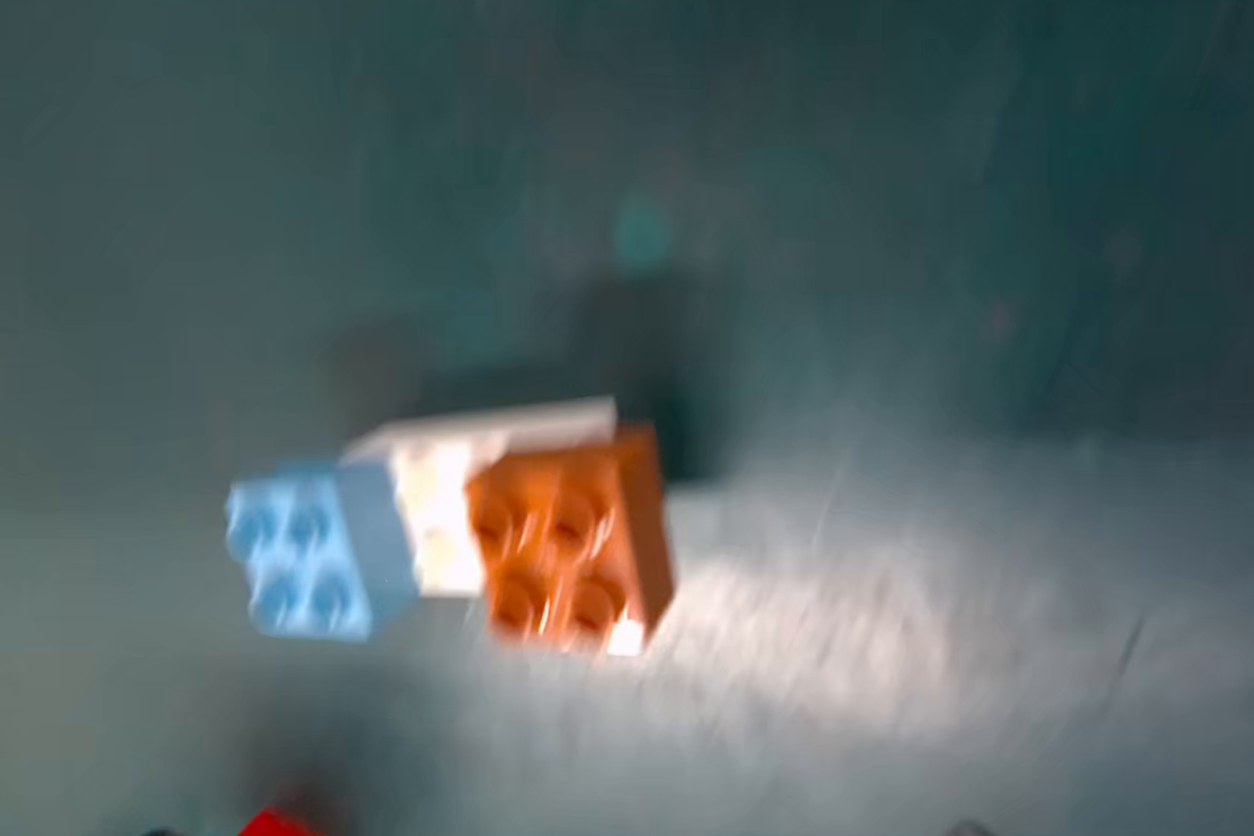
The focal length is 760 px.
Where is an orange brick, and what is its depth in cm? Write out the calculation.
Pixel: (568, 506)
Opposite edges: (484, 563), (665, 533)
Size in pixels = √((665 - 484)² + (563 - 533)²) = 183 px
True size ≈ 3.4 cm
Distance = focal length × true size / size in pixels = 760 × 3.4 / 183 = 14.1 cm
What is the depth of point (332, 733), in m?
0.238
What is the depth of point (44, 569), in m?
0.285
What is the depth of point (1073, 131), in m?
0.117
